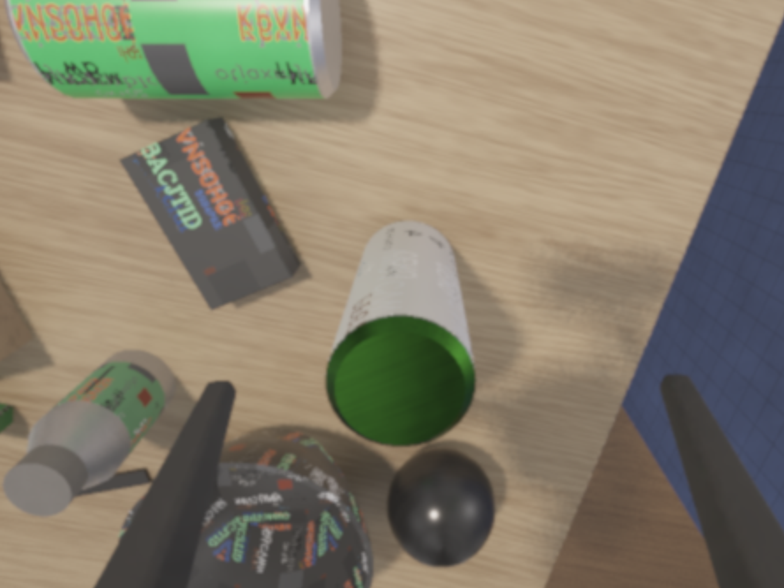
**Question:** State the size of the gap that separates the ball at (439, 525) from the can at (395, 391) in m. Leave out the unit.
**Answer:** 0.086

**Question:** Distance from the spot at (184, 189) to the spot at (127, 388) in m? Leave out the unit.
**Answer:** 0.116

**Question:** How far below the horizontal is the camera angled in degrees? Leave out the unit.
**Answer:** 67

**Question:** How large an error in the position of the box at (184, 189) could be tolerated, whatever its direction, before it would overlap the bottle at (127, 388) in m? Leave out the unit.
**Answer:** 0.060

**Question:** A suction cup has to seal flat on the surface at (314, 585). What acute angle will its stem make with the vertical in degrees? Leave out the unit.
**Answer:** 66

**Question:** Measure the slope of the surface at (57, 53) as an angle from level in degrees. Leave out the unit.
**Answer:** 27

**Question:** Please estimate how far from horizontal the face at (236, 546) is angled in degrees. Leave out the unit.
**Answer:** 62

